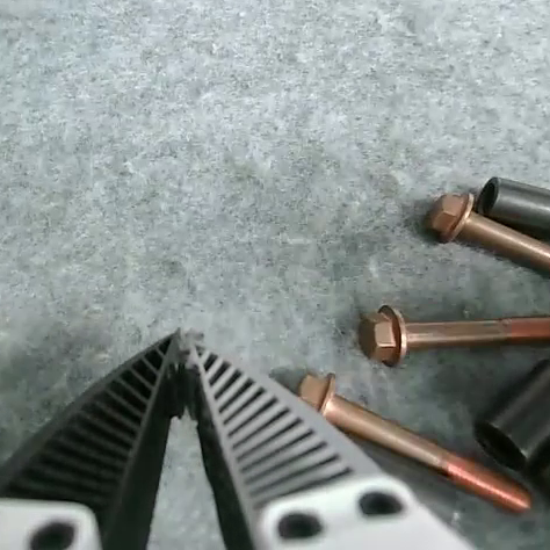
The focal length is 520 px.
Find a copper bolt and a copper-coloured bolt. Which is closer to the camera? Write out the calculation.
Copper bolt: at (349, 417), depth ≈ 15.5 cm
Copper-coloured bolt: at (453, 218), depth ≈ 18.6 cm
Compare the depths: 15.5 < 18.6
Closer to the camera: copper bolt
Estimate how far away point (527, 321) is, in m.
0.174
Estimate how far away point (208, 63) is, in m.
0.236
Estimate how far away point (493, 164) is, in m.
0.212
